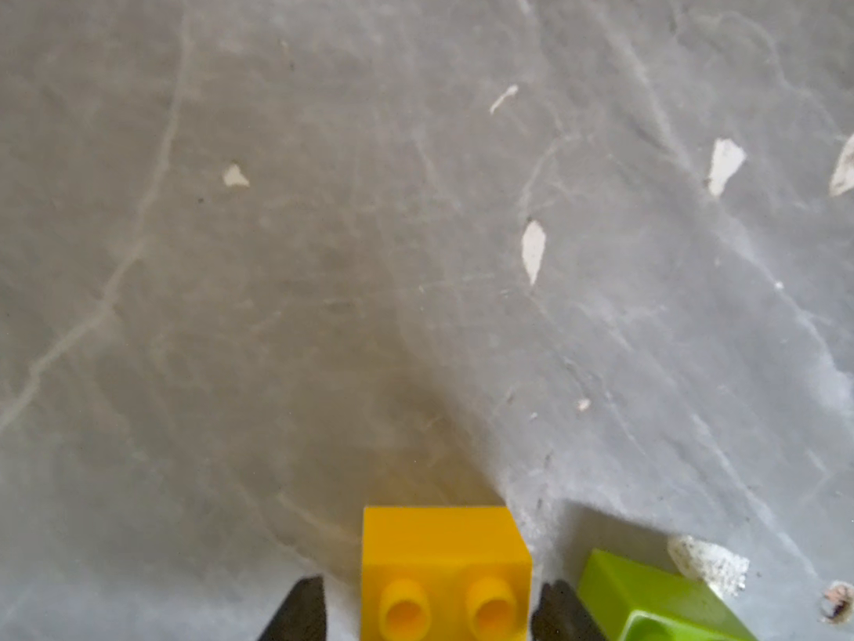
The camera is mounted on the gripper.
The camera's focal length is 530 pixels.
Q: If the green brick at (676, 639) and the loose yellow brick at (441, 614) swapped places, which way would the loose yellow brick at (441, 614) have to move across the image, left or right?
A: Right.
Q: Which direction, right or left, would the green brick at (676, 639) travel in this view if relocated to the gripper's other side?
A: Left.
